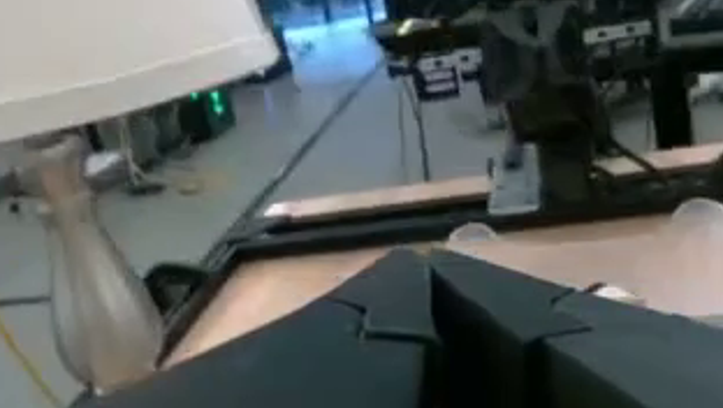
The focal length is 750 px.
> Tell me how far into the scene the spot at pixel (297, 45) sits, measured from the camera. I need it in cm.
Depth: 480.9 centimetres.
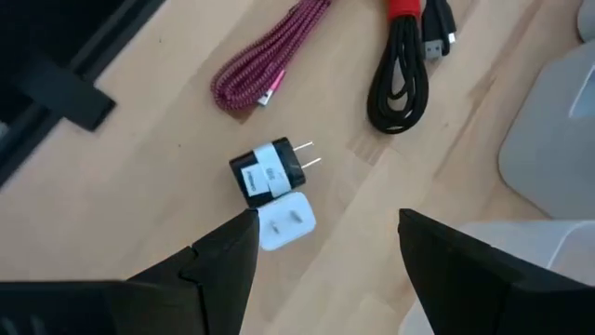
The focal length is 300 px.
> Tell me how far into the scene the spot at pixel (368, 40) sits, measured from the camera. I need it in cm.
Depth: 22.6 centimetres.
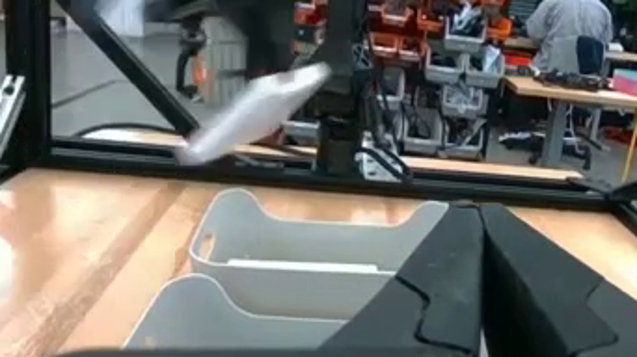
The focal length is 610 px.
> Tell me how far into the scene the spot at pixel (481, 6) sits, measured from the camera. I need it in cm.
Depth: 225.0 centimetres.
